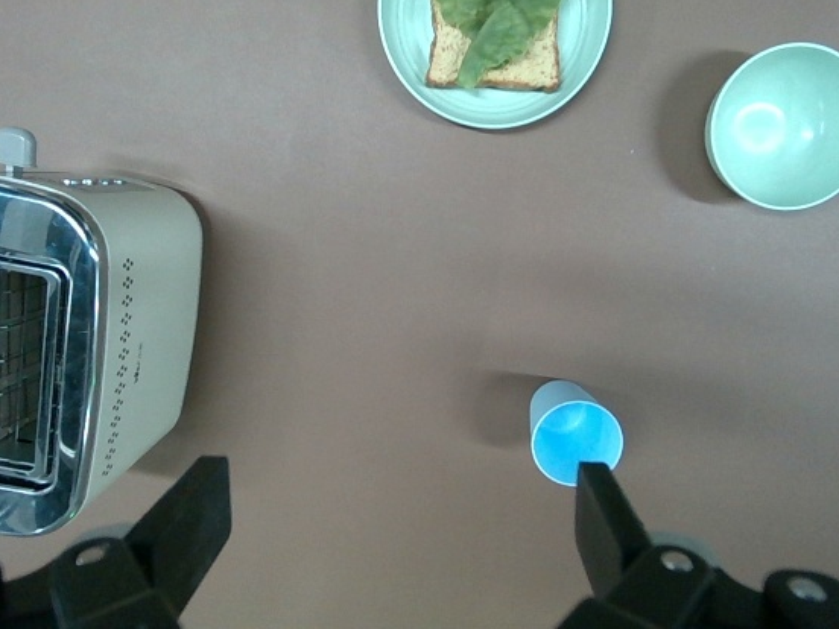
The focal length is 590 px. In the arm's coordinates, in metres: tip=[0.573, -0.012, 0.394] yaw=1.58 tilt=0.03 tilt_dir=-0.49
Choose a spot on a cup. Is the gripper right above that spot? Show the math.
Cup: at (573, 430)
Going straight down, the gripper lands at: (436, 288)
Error right in the image ~ 0.129 m
Error up in the image ~ -0.136 m
Image right, in the arm's axes = (cos(yaw), sin(yaw)) = (cos(1.58), sin(1.58)) = (-0.009, 1.000)
Image up, in the arm's axes = (-sin(yaw), cos(yaw)) = (-1.000, -0.009)
Move = error right * image right + error up * image up = 0.129 * (-0.009, 1.000) + (-0.136) * (-1.000, -0.009) = (0.135, 0.130) m
Target = tip + move = (0.573, -0.012) + (0.135, 0.130) = (0.708, 0.118) m
Distance to move = sqrt(0.135**2 + 0.130**2) = 0.187 m
Lined up (within 0.02 m)? 0.187 >= 0.02, so no
